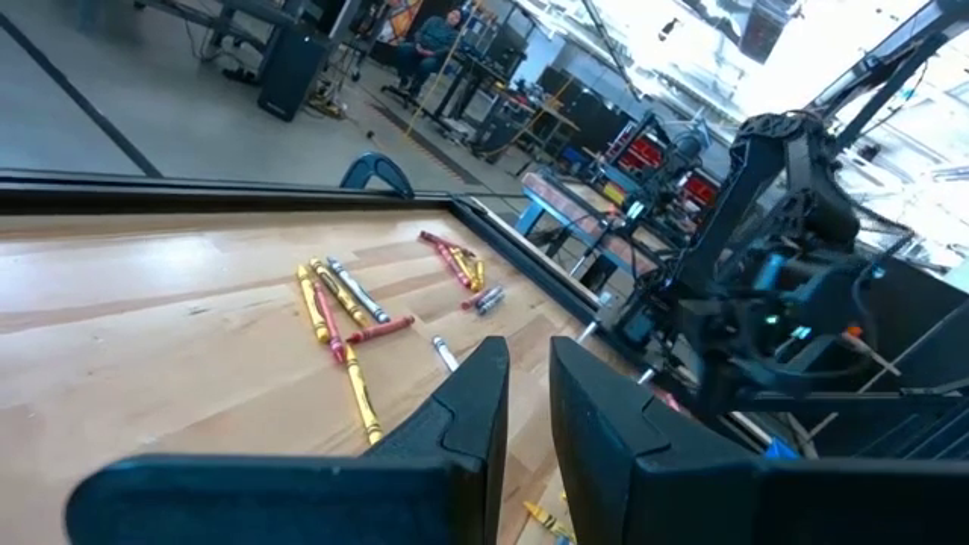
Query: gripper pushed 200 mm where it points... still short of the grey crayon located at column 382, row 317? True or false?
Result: True
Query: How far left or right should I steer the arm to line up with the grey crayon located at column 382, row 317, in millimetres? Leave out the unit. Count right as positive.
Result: -105
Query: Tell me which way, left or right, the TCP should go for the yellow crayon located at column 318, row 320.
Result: left
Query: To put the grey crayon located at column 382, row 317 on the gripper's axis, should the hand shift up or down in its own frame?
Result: down
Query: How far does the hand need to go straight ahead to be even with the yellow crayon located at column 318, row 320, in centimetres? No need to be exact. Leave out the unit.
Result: 25
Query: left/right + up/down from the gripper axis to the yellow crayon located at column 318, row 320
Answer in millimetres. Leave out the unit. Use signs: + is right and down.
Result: [-145, 109]
